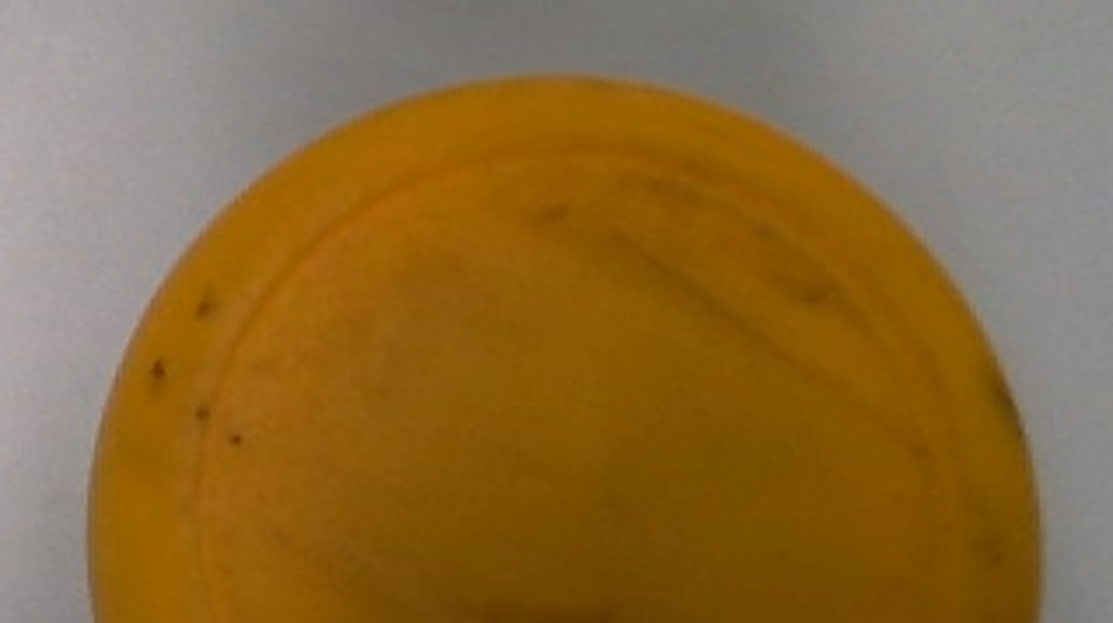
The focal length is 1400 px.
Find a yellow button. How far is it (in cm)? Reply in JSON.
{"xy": [568, 509], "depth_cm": 6.2}
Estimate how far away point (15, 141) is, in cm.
14.5
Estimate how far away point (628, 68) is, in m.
0.152
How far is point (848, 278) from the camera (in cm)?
6.4
